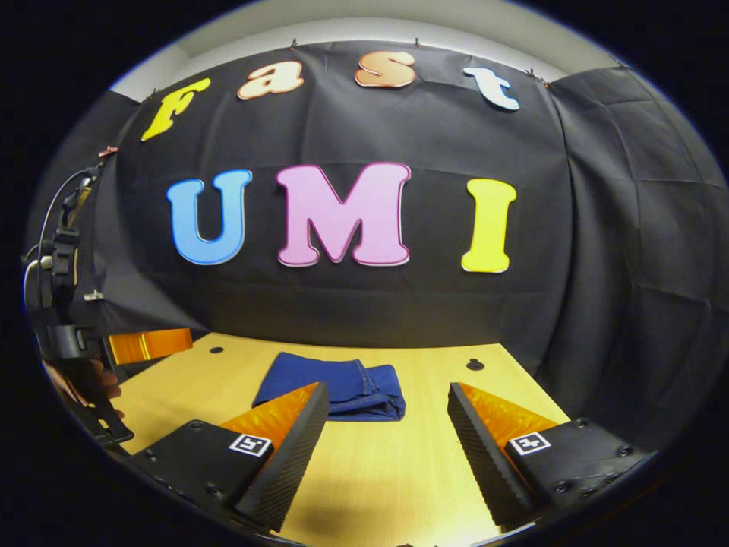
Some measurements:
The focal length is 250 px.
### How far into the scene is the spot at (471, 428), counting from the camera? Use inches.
3.3

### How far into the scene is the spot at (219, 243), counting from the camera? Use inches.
25.1

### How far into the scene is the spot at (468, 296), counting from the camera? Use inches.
26.6

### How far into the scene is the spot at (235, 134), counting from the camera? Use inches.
22.8

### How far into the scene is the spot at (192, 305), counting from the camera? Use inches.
28.1

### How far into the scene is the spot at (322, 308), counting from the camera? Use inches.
27.4

